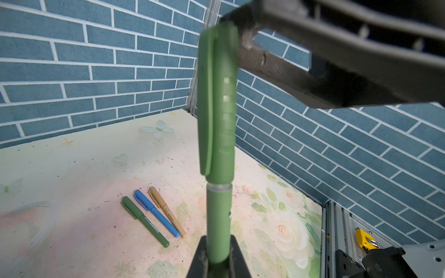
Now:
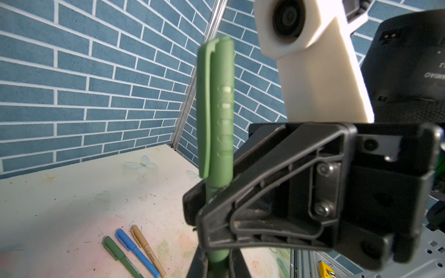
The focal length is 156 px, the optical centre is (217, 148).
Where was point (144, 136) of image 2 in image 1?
[157, 99]
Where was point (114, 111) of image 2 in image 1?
[121, 69]
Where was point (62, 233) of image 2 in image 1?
[82, 192]
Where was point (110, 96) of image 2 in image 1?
[114, 49]
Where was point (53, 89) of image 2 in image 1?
[49, 41]
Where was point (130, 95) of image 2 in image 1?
[136, 49]
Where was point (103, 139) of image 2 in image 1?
[115, 102]
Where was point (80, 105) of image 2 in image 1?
[83, 62]
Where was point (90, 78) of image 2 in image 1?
[87, 26]
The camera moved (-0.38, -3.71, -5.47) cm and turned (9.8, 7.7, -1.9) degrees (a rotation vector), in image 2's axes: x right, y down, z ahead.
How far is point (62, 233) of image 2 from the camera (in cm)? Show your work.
In image 1: (82, 192)
Lens distortion: small, but non-square pixels can throw off triangulation
Depth by eye ≈ 32.2 cm
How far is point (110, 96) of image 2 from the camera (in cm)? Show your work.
In image 1: (114, 49)
Lens distortion: small, but non-square pixels can throw off triangulation
Depth by eye ≈ 46.2 cm
